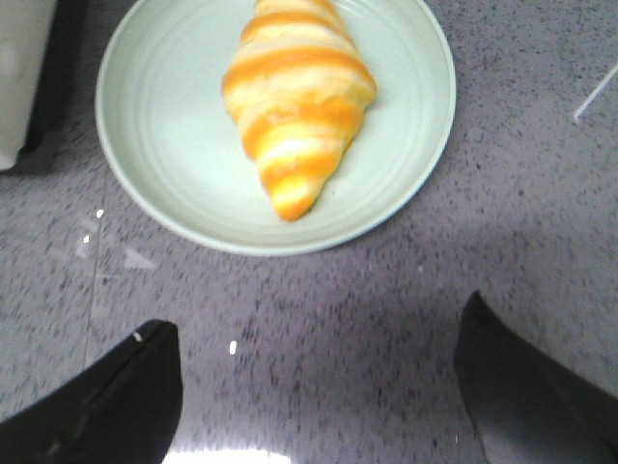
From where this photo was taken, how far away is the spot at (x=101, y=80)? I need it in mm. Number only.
263

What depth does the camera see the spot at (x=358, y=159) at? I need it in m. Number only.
0.272

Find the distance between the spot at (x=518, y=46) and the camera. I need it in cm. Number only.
30.0

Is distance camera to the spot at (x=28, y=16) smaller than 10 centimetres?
no

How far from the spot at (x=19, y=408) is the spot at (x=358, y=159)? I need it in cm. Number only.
21.8

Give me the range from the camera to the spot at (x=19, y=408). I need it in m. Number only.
0.239

